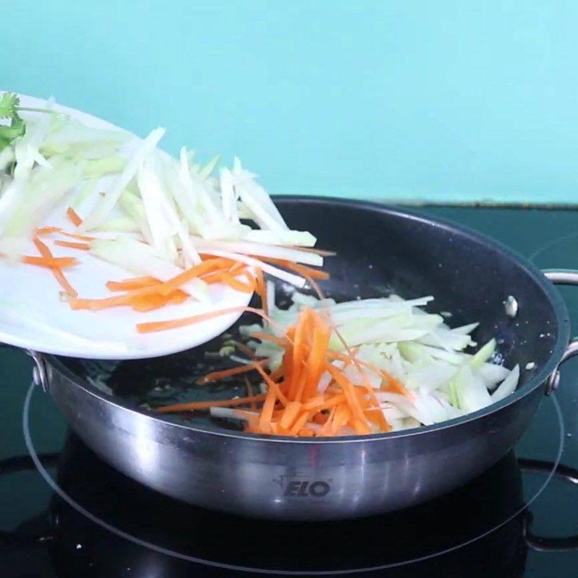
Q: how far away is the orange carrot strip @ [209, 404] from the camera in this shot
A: About 68.1 cm.
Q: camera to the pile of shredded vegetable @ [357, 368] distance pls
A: About 68.4 cm.
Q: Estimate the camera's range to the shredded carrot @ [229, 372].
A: About 71.5 cm.
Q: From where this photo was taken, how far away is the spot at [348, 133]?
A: About 86.7 cm.
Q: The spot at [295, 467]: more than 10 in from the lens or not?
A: Yes.
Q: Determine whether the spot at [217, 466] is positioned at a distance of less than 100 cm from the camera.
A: Yes.
